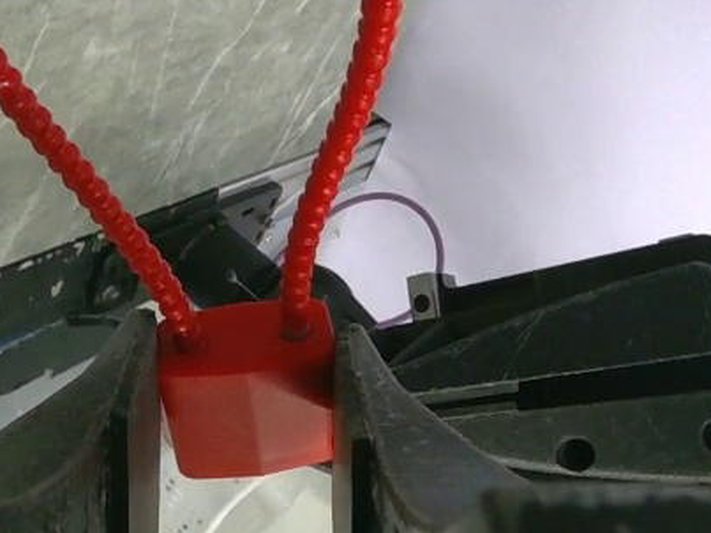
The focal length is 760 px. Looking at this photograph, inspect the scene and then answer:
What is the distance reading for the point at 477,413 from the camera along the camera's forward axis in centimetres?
19.4

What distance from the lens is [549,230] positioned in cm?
73.4

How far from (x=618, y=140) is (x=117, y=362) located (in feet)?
2.081

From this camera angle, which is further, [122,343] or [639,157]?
[639,157]

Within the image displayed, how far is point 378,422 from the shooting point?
0.307 ft

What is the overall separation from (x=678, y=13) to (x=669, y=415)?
20.62 inches

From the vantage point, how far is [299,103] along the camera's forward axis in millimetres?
591

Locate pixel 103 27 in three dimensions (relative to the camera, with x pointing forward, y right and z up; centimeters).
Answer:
(36.6, -12.6, 11.9)

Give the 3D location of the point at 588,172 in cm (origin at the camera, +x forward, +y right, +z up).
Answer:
(69.7, 20.6, 8.5)

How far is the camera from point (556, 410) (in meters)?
0.193

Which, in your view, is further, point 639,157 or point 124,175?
point 639,157

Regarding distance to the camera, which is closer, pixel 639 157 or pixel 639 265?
pixel 639 265

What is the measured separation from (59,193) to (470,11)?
1.439ft

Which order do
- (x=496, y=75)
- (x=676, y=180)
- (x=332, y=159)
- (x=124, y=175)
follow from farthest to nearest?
(x=496, y=75), (x=676, y=180), (x=124, y=175), (x=332, y=159)

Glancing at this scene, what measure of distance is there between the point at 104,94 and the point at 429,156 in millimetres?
427

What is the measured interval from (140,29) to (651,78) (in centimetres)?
44.1

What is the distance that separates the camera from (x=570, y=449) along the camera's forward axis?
19.5cm

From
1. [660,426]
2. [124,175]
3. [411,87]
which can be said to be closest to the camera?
[660,426]

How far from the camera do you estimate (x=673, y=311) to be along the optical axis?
0.194 metres

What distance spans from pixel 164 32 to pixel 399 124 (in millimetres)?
398

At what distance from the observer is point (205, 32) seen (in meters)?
0.438

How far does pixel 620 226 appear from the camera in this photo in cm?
70.0

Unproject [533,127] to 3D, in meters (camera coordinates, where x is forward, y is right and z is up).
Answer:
(0.710, 0.161, 0.127)
